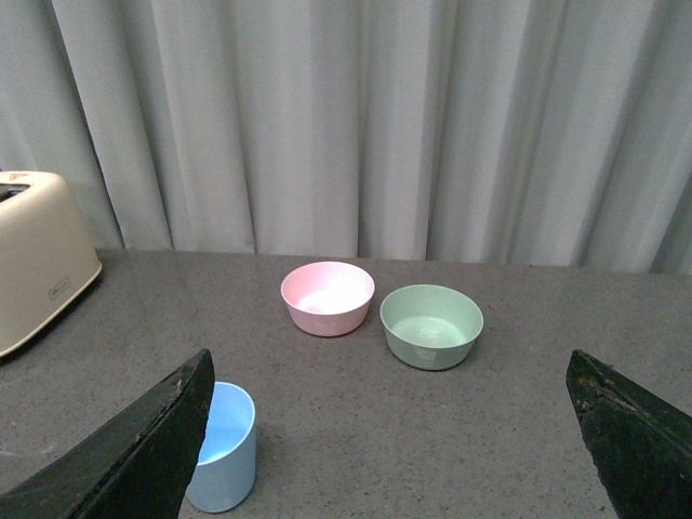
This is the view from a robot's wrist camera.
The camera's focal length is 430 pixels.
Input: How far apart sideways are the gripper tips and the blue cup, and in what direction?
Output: Taken left-right from the claw, the blue cup is located 102 mm to the left.
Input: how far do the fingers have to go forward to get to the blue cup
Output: For the fingertips to be even with the blue cup, the arm must advance 120 mm.
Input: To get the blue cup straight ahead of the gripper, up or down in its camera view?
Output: To be aimed dead at the blue cup, I should move in my camera view down.
